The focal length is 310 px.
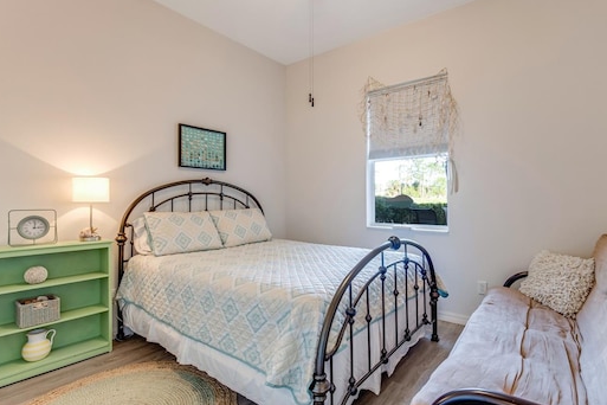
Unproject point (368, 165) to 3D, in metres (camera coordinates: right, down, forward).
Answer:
(0.76, -0.42, 3.44)

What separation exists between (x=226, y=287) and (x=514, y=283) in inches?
92.7

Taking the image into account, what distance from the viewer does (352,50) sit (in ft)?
11.8

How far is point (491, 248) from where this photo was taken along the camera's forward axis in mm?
2627

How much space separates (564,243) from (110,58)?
13.4ft

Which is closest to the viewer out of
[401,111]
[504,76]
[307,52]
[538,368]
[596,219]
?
[538,368]

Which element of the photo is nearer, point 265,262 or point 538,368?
point 538,368

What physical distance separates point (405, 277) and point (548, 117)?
5.89ft

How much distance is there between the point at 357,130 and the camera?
3.52 meters

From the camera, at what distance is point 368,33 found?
3.38 m

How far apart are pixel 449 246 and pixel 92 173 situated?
10.6 ft

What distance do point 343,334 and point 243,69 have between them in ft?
11.0

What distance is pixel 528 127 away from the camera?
96.3 inches

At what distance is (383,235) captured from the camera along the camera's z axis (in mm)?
3315

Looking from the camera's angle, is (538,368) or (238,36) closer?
(538,368)

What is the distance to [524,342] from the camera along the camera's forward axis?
4.93ft

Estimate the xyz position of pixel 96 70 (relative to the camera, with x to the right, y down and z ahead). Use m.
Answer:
(-1.70, -1.09, 2.75)

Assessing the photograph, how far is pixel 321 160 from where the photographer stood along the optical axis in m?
3.89

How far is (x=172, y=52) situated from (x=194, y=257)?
6.81 feet

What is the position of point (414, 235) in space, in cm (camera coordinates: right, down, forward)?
(117, 34, 311)

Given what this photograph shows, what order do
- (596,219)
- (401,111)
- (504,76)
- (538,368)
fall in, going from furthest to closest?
(401,111) > (504,76) > (596,219) > (538,368)

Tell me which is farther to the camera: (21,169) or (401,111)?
(401,111)

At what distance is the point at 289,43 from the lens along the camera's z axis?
3716 mm
